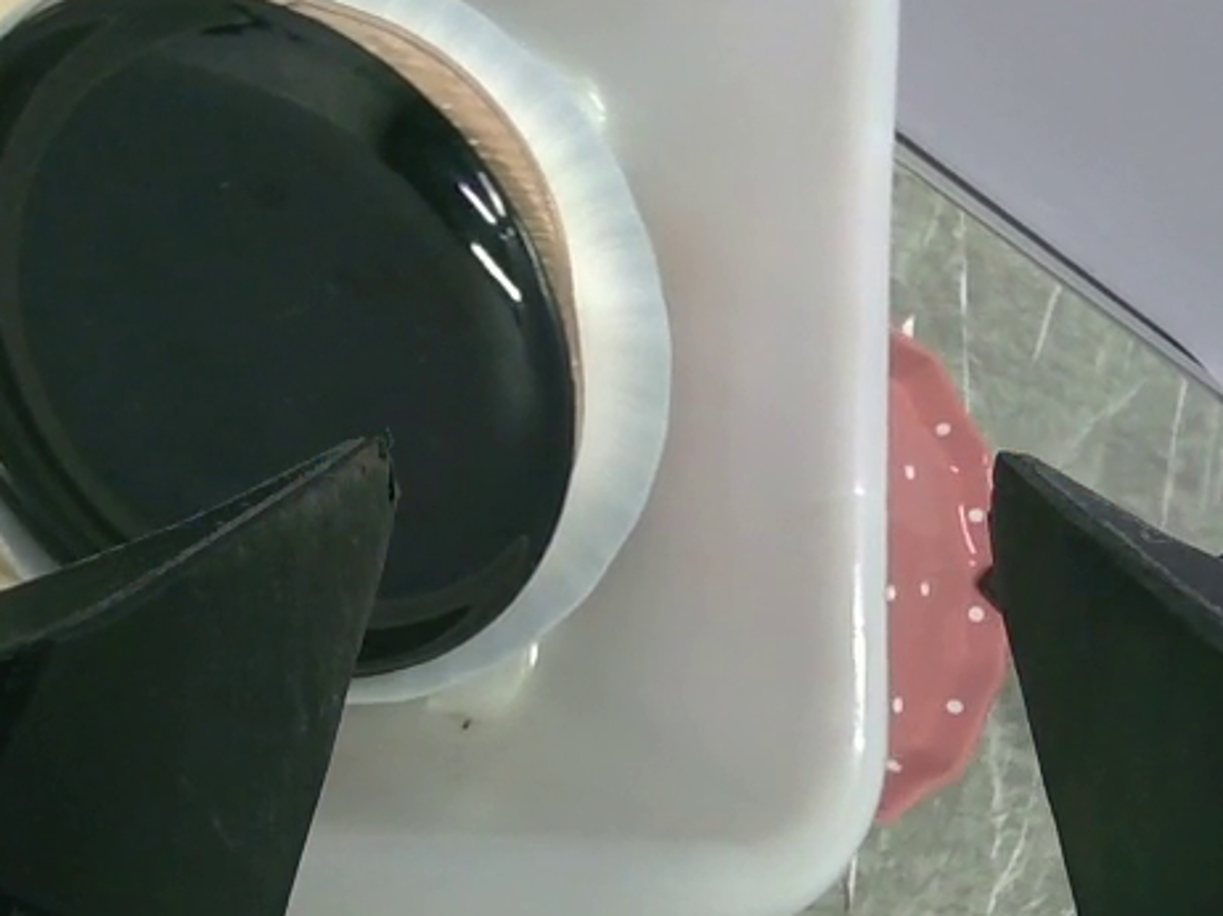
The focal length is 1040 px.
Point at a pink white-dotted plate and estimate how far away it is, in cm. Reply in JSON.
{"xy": [949, 657], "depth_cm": 43.5}
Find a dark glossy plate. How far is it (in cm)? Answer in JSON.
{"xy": [213, 255], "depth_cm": 21.4}
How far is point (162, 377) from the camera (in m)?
0.20
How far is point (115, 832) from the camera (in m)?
0.08
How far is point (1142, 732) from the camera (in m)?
0.09
